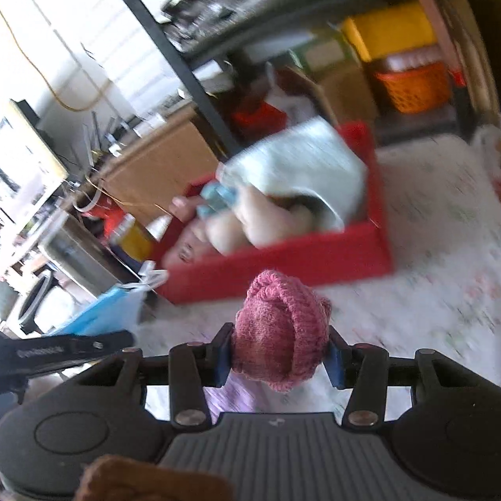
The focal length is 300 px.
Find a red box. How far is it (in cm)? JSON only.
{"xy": [356, 253], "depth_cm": 23.4}
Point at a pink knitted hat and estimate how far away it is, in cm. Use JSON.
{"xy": [281, 326], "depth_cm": 11.3}
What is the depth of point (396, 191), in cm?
31.3
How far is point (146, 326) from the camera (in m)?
0.378
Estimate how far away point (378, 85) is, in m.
0.625
